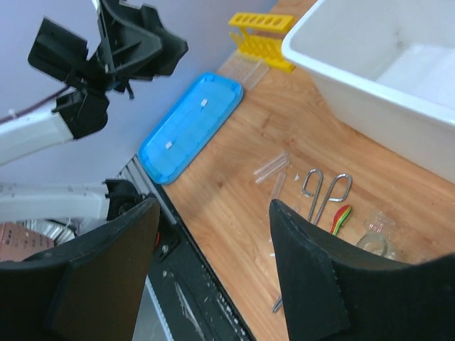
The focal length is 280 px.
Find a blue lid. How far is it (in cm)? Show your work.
Position in the image: (185, 129)
Edge pixels: (148, 174), (228, 79)
Size in the image = √((228 − 148)² + (174 − 79)²) = 124 px
Physical size ≈ 34.0 cm
Depth = focal length × physical size / size in the image = 280 × 34.0 / 124 = 76.8 cm
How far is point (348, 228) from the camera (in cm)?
40.2
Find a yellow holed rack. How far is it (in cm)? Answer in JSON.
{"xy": [254, 46], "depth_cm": 73.9}
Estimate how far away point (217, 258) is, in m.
0.511
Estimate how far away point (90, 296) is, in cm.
7.3
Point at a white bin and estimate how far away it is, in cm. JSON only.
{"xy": [378, 57], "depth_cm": 47.6}
